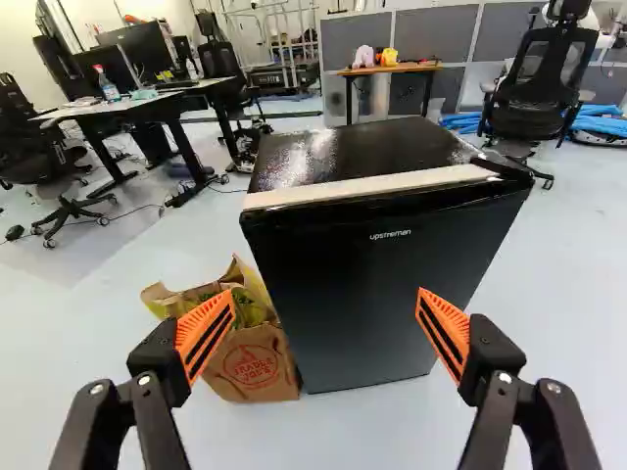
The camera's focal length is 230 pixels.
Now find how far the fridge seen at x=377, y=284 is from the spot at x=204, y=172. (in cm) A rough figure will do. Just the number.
221

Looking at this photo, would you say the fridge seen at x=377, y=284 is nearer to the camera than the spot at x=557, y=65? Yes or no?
yes

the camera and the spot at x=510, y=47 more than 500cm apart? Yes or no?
no

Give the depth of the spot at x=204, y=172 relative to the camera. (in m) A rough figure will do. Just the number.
2.16

